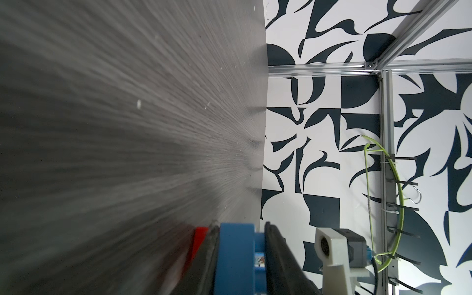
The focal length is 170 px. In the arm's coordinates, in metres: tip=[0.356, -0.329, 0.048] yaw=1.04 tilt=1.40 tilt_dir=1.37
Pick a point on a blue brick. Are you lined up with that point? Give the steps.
Blue brick: at (234, 257)
Spot straight below the gripper: (190, 228)
Offset right in the picture ~ -0.017 m, after correcting for the viewing angle (in raw pixels, the point is right of the landing spot)
Offset up in the picture ~ 0.002 m
Picture right, in the arm's axes = (cos(yaw), sin(yaw)) = (cos(1.04), sin(1.04)) = (0.506, 0.862)
Picture up, in the arm's axes = (-sin(yaw), cos(yaw)) = (-0.862, 0.506)
Move = offset right * picture right + offset up * picture up = -0.017 * (0.506, 0.862) + 0.002 * (-0.862, 0.506) = (-0.010, -0.014) m
New position = tip + move = (0.356, -0.329) + (-0.010, -0.014) = (0.346, -0.343) m
Distance to move = sqrt((-0.010)**2 + (-0.014)**2) = 0.017 m
Lined up (within 0.02 m)? 0.017 < 0.02, so yes
